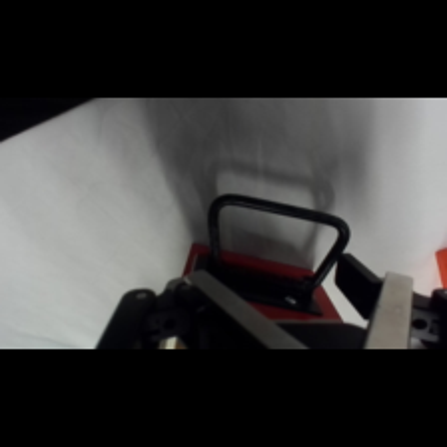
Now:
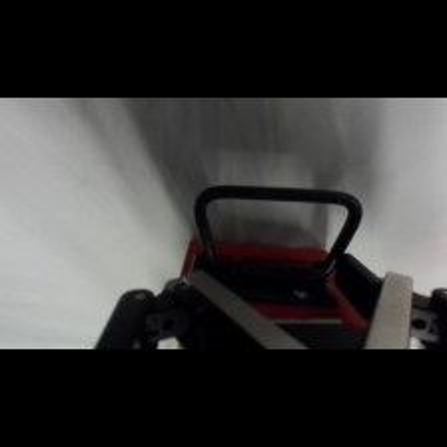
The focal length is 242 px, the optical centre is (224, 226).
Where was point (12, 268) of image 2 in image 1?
[18, 280]
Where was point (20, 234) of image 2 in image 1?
[32, 250]
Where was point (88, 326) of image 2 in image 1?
[81, 339]
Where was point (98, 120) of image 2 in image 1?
[119, 161]
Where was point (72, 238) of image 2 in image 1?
[80, 256]
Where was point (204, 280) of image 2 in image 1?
on the gripper
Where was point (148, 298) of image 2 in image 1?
on the gripper
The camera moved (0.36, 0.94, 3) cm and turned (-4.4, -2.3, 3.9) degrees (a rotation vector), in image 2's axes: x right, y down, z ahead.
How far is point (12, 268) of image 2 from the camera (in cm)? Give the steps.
In image 1: (18, 280)
Lens distortion: small
With the camera's turn undone = (18, 280) rotated by (4.4, 2.3, -3.9) degrees = (41, 272)
Parallax in x = 41 - 12 = 29 px
Pixels from centre = 41 - 224 = -183 px
Depth = (focal length * move right - pixels from centre * move ahead) / parallax = (242 * 0.36 - (-183) * 3) / 29 = (87.12 - (-549)) / 29 = 636.12 / 29 = 21.9 cm
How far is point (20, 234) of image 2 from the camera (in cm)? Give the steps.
In image 1: (32, 250)
Lens distortion: small
With the camera's turn undone = (32, 250) rotated by (4.4, 2.3, -3.9) degrees = (50, 243)
Parallax in x = 50 - 20 = 30 px
Pixels from centre = 50 - 224 = -174 px
Depth = (focal length * move right - pixels from centre * move ahead) / parallax = (242 * 0.36 - (-174) * 3) / 30 = (87.12 - (-522)) / 30 = 609.12 / 30 = 20.3 cm
